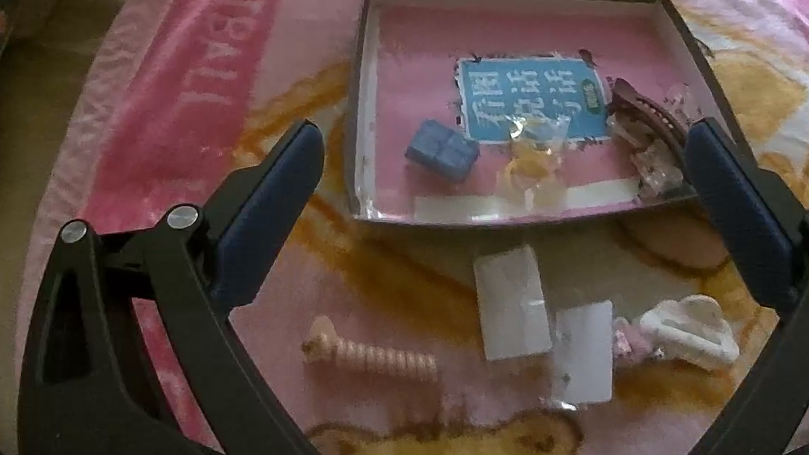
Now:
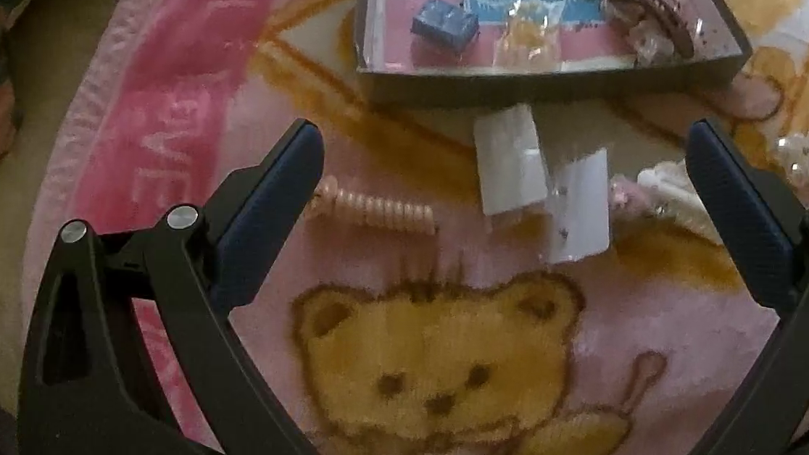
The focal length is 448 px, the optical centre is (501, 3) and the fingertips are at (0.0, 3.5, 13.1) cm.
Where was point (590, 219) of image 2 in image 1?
[593, 367]
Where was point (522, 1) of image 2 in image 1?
[524, 117]
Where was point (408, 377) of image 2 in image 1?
out of view
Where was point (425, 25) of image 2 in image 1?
[421, 154]
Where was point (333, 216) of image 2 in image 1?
[333, 363]
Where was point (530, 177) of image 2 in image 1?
[534, 328]
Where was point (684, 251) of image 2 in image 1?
[679, 383]
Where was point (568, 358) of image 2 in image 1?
out of view
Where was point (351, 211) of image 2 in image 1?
[352, 360]
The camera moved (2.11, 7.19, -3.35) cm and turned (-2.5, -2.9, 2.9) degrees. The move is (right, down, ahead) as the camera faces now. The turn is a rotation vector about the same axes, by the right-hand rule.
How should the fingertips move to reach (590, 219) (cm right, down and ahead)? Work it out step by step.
In image 1: (593, 367)
Lens distortion: too large to triangulate
Depth by eye ≈ 21.3 cm
Right of the camera ≈ 4.7 cm
Down from the camera ≈ 11.4 cm
Offset = (right, down, depth) − fingertips = (4.7, 11.4, 21.3) − (0.0, 3.5, 13.1) = (4.7, 7.9, 8.2) cm
Between the fingers? no
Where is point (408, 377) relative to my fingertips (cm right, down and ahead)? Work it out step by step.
In image 1: out of view, so can't triangulate
Depth by eye ≈ 15.8 cm
Right of the camera ≈ -4.6 cm
Down from the camera ≈ 18.4 cm
Offset = (right, down, depth) − fingertips = (-4.6, 18.4, 15.8) − (0.0, 3.5, 13.1) = (-4.6, 14.9, 2.7) cm
Between the fingers? no
